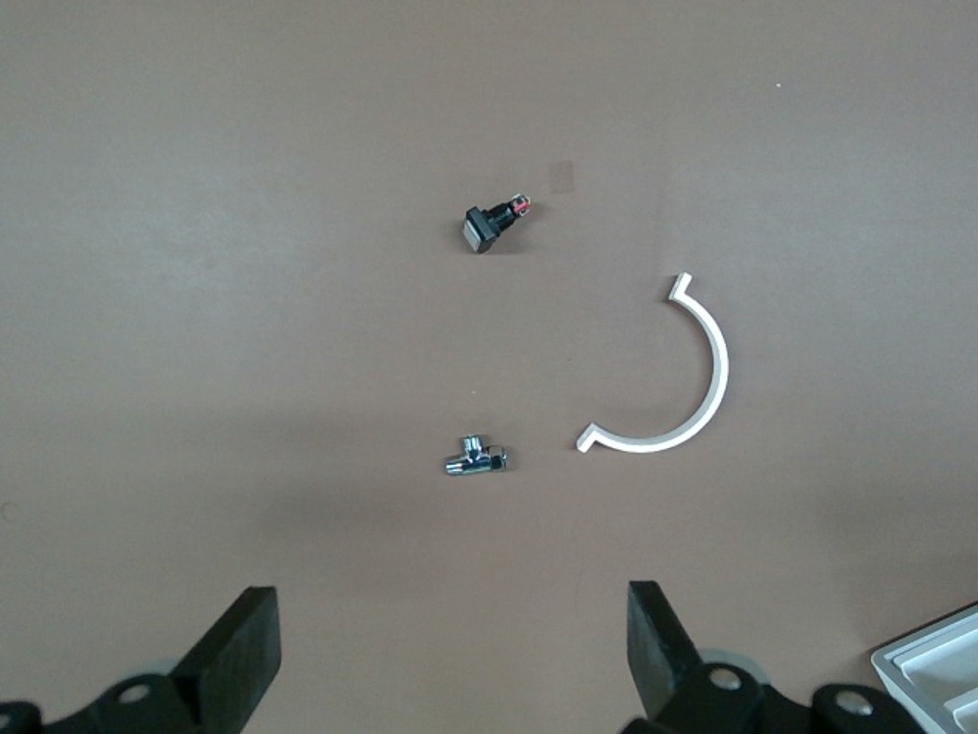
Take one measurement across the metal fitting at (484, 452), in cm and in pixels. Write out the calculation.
Physical size ≈ 5.4 cm
Edges: (453, 456), (505, 450)
Size in the image = √((505 − 453)² + (456 − 450)²) = 52 px
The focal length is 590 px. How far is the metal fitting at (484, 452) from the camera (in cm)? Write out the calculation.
Depth = focal length × physical size / size in the image = 590 × 5.4 / 52 = 61.3 cm
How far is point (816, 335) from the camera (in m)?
0.564
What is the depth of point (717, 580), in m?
0.595
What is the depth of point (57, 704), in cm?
65.9
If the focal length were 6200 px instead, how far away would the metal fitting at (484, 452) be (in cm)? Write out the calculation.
Depth = focal length × physical size / size in the image = 6200 × 5.4 / 52 = 643.8 cm
